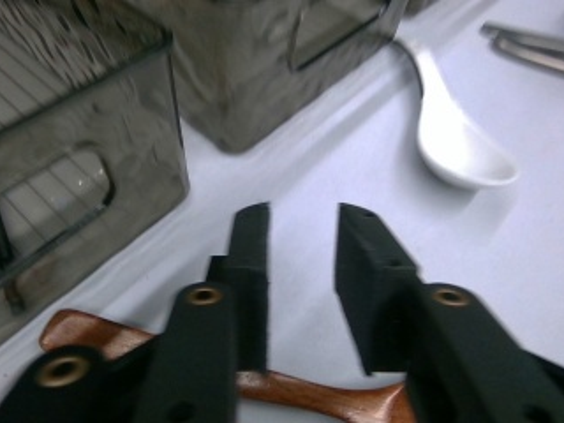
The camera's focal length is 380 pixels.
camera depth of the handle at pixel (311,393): 125 mm
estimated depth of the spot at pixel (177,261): 156 mm
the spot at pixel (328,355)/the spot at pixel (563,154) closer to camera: the spot at pixel (328,355)
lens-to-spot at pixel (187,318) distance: 64 mm
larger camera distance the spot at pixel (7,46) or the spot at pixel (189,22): the spot at pixel (7,46)
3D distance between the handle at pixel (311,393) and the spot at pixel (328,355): 20 mm
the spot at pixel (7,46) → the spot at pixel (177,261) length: 171 mm
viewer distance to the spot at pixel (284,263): 160 mm
